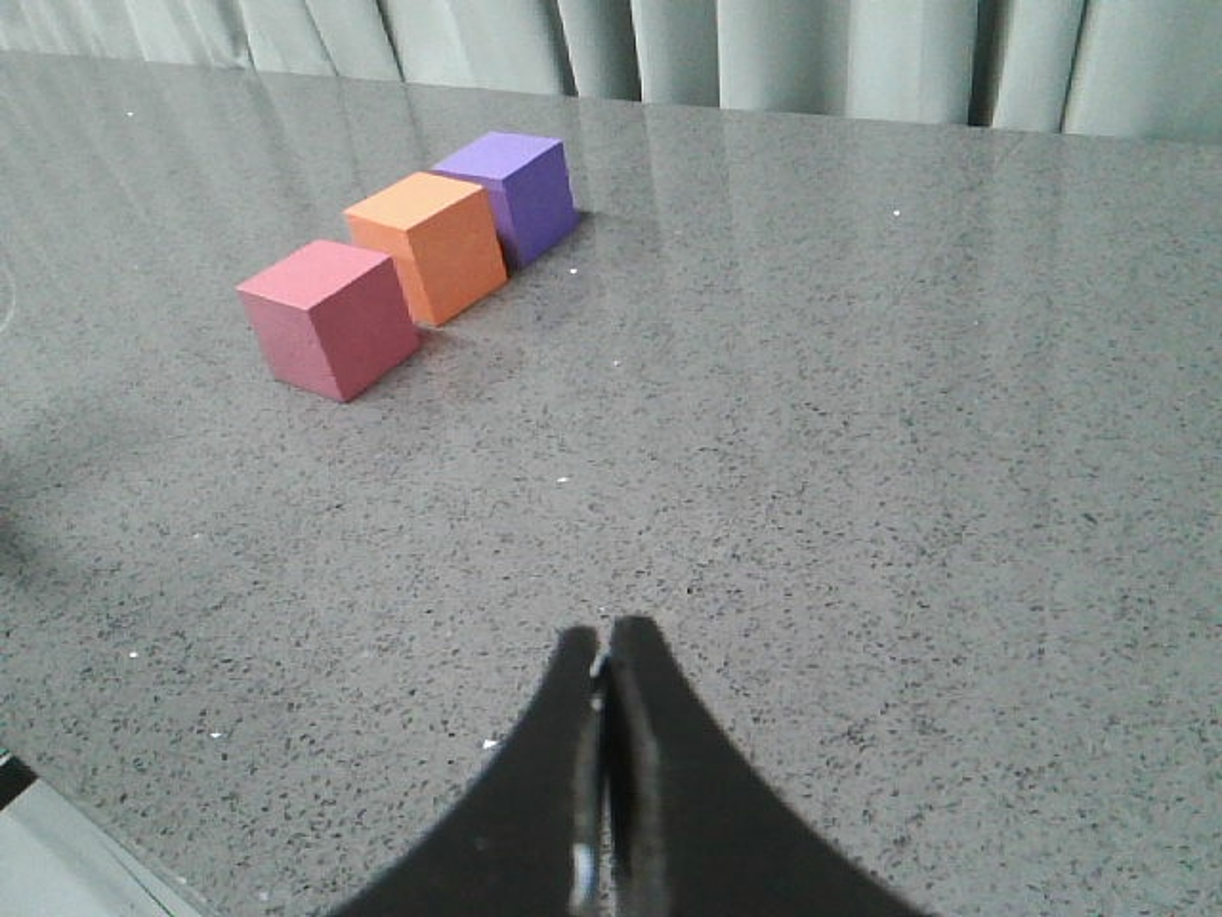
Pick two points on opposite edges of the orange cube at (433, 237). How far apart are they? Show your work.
Actual span: about 8.3 cm
Edges: (397, 182), (475, 301)
Apparent span = sqrt((475 - 397)^2 + (301 - 182)^2) = 142 px
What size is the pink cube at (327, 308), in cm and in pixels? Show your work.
Actual span: about 8.7 cm
Edges: (298, 249), (367, 387)
Apparent span = sqrt((367 - 298)^2 + (387 - 249)^2) = 154 px
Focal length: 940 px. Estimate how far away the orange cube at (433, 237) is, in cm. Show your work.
Depth = focal length * actual span / apparent span = 940 * 8.3 / 142 = 54.9 cm
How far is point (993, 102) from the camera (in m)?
0.65
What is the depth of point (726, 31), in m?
0.73
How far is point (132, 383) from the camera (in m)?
0.55
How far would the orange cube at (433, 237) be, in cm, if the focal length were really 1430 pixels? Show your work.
Depth = focal length * actual span / apparent span = 1430 * 8.3 / 142 = 83.6 cm
